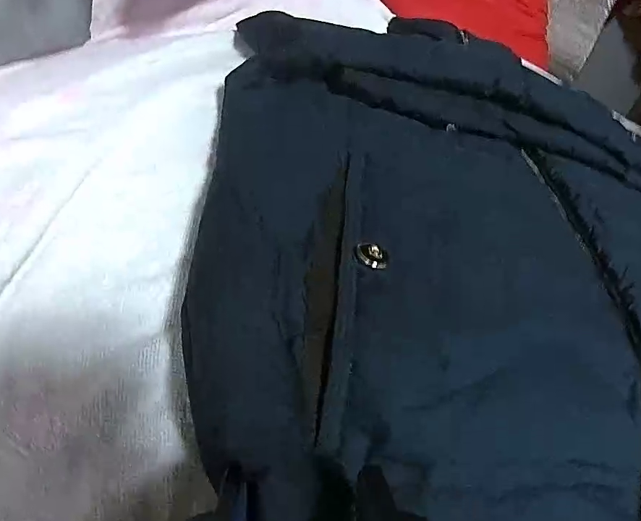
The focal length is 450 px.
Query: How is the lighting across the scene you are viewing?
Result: It is uneven, with a bright patch on the pale fabric at the left and darker areas elsewhere.
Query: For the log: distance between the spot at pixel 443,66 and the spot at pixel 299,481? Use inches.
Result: 13.3
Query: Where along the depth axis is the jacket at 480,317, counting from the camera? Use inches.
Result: 7.1
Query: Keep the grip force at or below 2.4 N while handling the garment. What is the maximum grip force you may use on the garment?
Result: 2.4 N
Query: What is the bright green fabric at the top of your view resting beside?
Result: That fabric is red, not green
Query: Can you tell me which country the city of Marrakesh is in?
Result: Marrakesh is in Morocco.
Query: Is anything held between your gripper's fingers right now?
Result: Nothing clearly held
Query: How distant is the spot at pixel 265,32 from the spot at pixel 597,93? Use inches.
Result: 45.8
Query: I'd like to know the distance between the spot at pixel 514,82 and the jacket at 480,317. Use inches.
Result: 10.7
